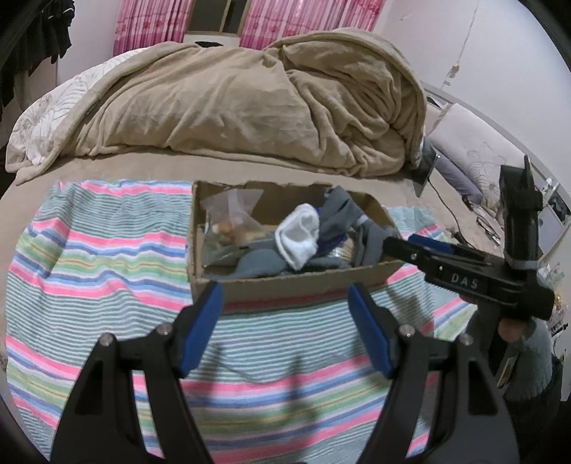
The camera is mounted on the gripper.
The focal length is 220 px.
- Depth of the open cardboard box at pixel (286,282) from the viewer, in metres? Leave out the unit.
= 0.187
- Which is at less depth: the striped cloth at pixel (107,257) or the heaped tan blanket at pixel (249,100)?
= striped cloth
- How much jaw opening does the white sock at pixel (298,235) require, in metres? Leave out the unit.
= 0.048
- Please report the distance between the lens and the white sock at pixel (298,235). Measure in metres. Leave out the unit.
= 0.190
